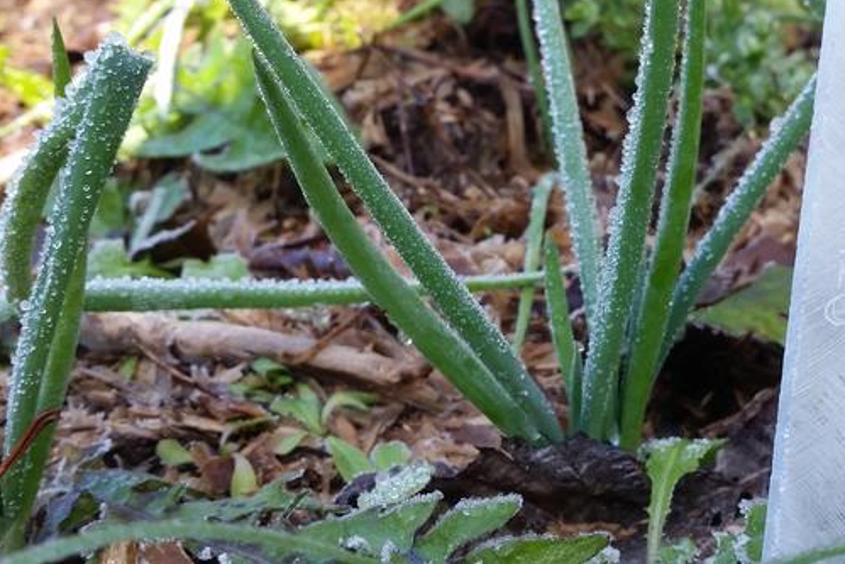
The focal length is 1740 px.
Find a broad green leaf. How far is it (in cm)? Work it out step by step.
Location: (376, 525)
Opposite edges: (300, 536), (432, 514)
Size in pixels = √((432 − 300)² + (536 − 514)²) = 134 px
True size ≈ 3.1 cm
Distance from the camera = focal length × true size ÷ size in pixels = 1740 × 3.1 ÷ 134 = 40.3 cm
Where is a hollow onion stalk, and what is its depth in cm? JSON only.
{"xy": [669, 217], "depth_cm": 43.2}
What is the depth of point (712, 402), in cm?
55.1
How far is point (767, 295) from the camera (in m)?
0.549
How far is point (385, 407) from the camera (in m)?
0.551
